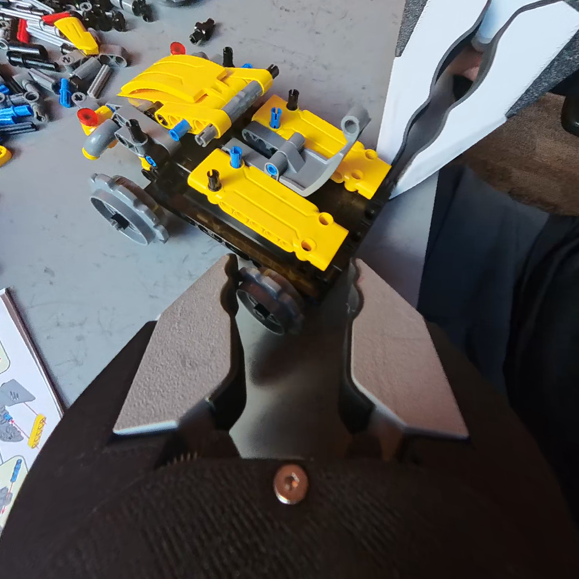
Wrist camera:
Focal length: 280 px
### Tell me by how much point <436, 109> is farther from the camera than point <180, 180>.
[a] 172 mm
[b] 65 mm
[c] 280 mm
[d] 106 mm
b

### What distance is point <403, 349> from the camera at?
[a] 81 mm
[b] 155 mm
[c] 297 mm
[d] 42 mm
a

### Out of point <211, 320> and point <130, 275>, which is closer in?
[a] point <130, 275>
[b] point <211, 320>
b

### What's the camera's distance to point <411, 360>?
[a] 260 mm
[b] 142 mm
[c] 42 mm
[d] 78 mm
d

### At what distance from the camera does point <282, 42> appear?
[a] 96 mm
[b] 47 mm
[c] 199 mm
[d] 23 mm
c

